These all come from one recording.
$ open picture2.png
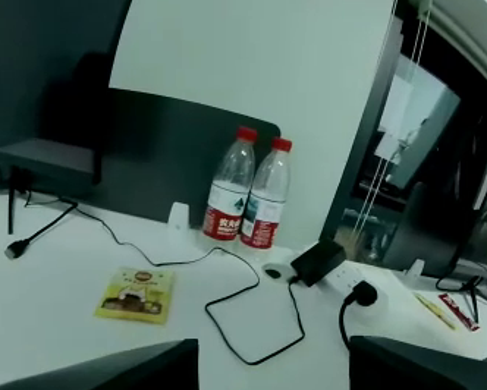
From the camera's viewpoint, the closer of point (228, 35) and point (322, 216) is point (228, 35).
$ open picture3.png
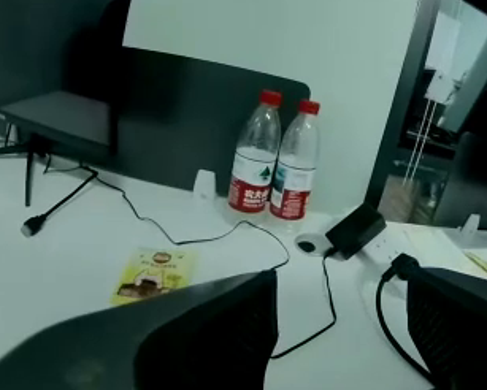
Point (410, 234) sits 16.4 in from the camera.
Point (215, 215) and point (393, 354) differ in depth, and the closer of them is point (393, 354).
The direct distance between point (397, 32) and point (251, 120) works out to 19.7 in.
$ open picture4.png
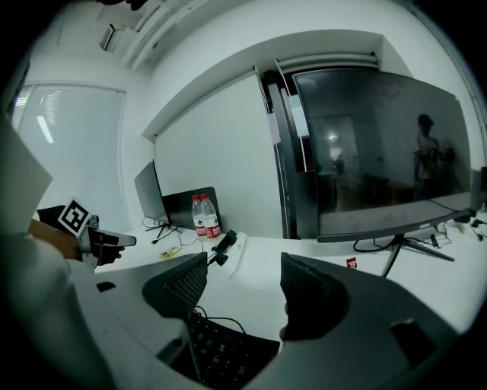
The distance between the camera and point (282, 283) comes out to 3.3 in.
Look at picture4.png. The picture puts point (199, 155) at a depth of 30.5 in.
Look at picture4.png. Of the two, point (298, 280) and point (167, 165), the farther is point (167, 165).
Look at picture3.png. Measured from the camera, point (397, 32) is 17.5 in away.
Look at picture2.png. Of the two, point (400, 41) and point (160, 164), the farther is point (400, 41).
